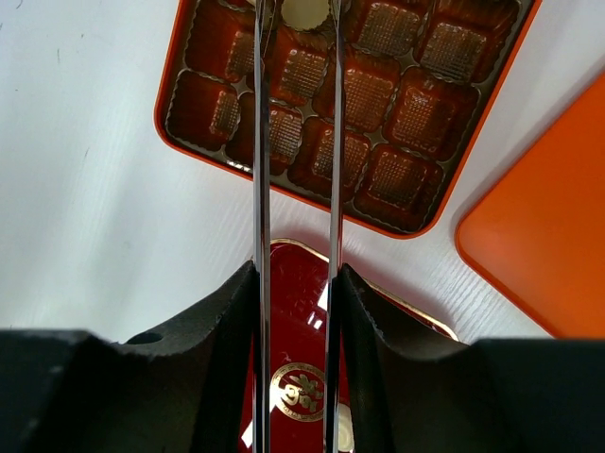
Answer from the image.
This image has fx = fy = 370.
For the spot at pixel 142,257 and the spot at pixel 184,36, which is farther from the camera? spot at pixel 142,257
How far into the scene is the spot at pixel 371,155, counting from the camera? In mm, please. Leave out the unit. 251
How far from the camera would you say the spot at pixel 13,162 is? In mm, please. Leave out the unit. 333
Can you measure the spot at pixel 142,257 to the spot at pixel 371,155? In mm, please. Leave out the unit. 212
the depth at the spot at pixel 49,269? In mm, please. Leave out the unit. 348
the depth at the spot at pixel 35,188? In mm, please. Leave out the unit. 333
